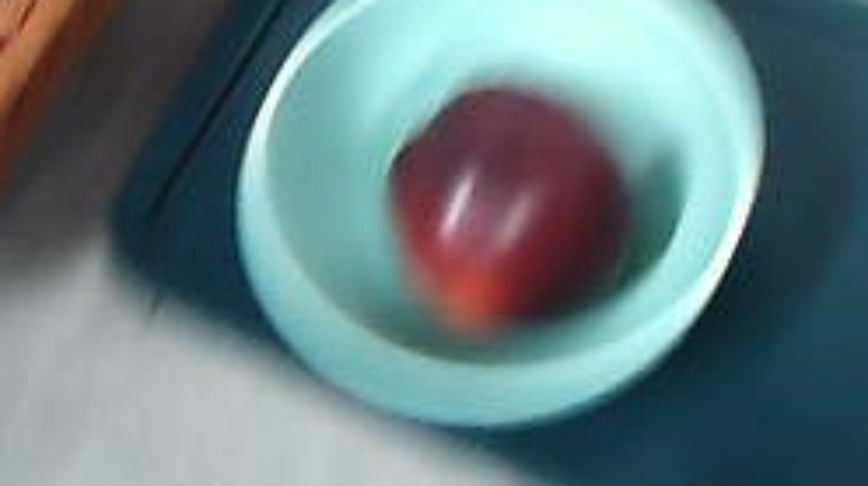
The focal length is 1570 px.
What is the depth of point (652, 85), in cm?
39.4
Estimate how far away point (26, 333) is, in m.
0.440
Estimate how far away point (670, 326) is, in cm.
34.6
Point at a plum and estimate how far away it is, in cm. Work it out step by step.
Pixel: (509, 208)
Opposite edges: (479, 87), (536, 318)
Size in pixels = √((536 − 479)² + (318 − 87)²) = 238 px
Actual size ≈ 5.7 cm
Depth = focal length × actual size / size in pixels = 1570 × 5.7 / 238 = 37.6 cm
